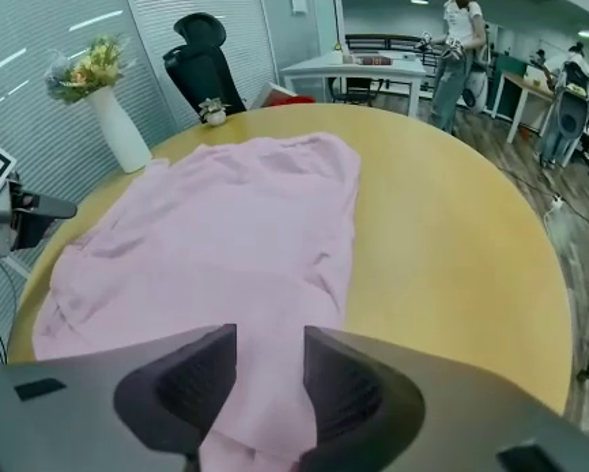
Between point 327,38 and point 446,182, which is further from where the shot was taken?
point 327,38
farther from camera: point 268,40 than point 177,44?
yes
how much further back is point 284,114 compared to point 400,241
32.8 centimeters
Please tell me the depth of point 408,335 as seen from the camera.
15.6 centimeters
